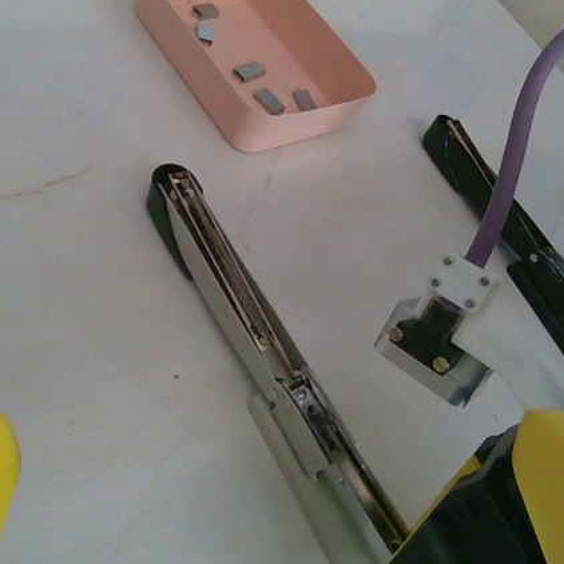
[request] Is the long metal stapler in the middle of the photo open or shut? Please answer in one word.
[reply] Open
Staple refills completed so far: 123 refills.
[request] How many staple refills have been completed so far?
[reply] 123 refills
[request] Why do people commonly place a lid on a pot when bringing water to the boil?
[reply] A lid traps heat and steam, so the water boils sooner.
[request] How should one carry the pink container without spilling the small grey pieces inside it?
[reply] Keep it level.
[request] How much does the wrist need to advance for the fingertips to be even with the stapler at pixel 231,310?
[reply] 0.162 meters
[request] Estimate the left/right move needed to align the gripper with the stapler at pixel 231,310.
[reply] Left 0.016 meters
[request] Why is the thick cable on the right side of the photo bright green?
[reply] The thick cable on the right is purple, not bright green.
